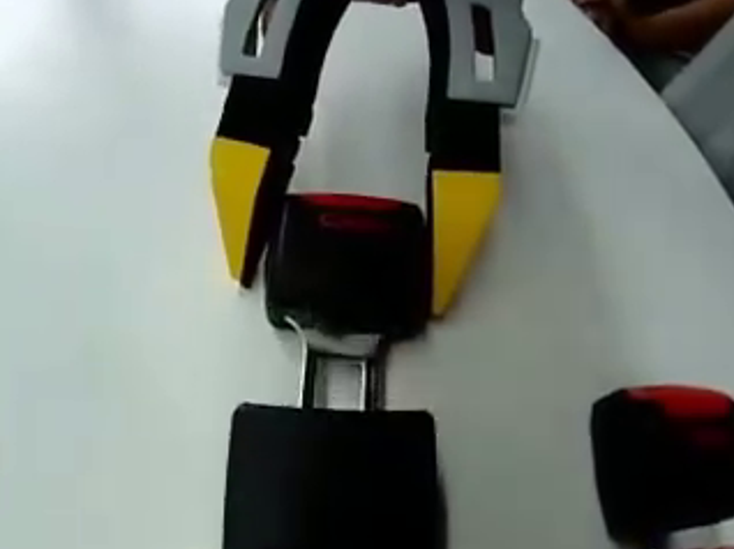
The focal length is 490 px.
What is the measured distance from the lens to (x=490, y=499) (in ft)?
0.44

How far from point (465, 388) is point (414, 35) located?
24.0 cm

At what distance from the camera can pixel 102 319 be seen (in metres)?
0.16

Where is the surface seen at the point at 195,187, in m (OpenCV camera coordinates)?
(-0.072, -0.039, 0.198)

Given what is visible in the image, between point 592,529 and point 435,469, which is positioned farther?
point 592,529

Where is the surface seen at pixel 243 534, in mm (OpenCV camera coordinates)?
(-26, 55, 92)

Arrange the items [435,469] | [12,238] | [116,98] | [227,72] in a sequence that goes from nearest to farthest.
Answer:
1. [435,469]
2. [227,72]
3. [12,238]
4. [116,98]

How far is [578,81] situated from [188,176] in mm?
245

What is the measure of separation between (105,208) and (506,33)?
17.1 centimetres

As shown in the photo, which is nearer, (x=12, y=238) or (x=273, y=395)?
(x=273, y=395)

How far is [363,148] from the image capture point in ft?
0.72

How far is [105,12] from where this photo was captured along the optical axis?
32.6 cm

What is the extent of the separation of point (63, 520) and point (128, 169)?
15.5 cm

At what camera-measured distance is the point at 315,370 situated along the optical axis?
0.15 meters

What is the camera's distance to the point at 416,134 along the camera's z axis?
8.96 inches

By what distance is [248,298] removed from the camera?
0.549 ft

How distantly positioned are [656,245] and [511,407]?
0.12 meters

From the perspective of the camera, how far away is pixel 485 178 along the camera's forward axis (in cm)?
14.7

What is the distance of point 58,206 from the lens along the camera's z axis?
0.19 m

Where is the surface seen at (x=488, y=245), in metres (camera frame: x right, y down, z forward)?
(0.048, -0.012, 0.190)

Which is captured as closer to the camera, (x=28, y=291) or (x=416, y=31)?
(x=28, y=291)

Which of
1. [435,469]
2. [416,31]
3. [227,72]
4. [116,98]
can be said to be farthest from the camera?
[416,31]

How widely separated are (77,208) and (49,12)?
12.65 inches
